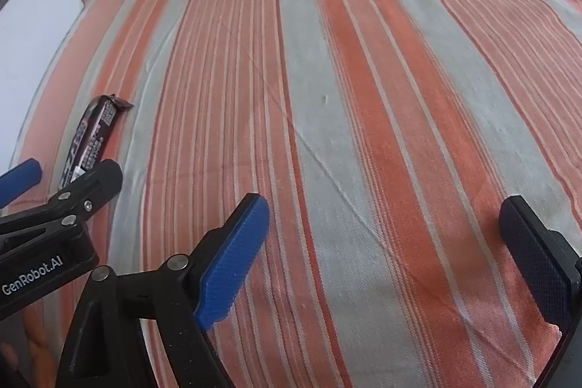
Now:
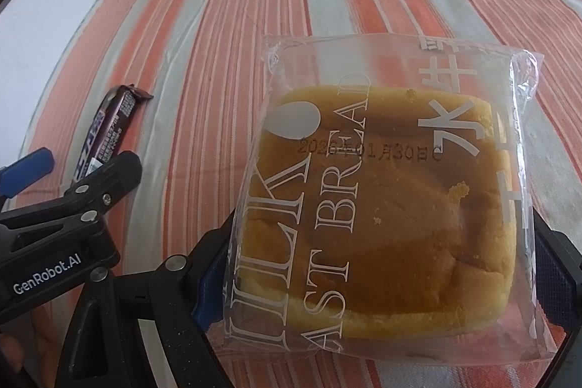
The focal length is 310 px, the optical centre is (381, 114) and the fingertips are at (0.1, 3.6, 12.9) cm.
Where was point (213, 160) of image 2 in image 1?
[188, 164]
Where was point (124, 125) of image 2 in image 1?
[106, 134]
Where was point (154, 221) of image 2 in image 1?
[134, 225]
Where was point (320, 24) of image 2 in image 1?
[291, 29]
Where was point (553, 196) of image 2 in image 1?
[524, 192]
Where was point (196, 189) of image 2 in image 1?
[172, 193]
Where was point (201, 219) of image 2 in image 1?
[177, 221]
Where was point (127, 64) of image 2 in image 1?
[109, 74]
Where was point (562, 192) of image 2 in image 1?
[533, 187]
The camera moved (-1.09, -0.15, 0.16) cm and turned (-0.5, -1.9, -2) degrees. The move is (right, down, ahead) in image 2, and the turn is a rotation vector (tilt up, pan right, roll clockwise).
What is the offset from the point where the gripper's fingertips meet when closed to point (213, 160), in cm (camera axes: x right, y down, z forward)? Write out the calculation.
Match in image 1: (188, 164)
Lens distortion: too large to triangulate
Depth by eye ≈ 13.0 cm
Right of the camera ≈ -7.9 cm
Down from the camera ≈ 2.1 cm
Offset = (right, down, depth) - fingertips = (-7.9, 2.1, 13.0) - (0.1, 3.6, 12.9) = (-8.0, -1.5, 0.1) cm
Would closing now pinch that exact spot? no
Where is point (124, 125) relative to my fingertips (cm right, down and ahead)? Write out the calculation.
Match in image 1: (106, 134)
Lens distortion: too large to triangulate
Depth by eye ≈ 13.4 cm
Right of the camera ≈ -14.9 cm
Down from the camera ≈ 0.6 cm
Offset = (right, down, depth) - fingertips = (-14.9, 0.6, 13.4) - (0.1, 3.6, 12.9) = (-15.0, -3.0, 0.5) cm
Would closing now pinch that exact spot? no
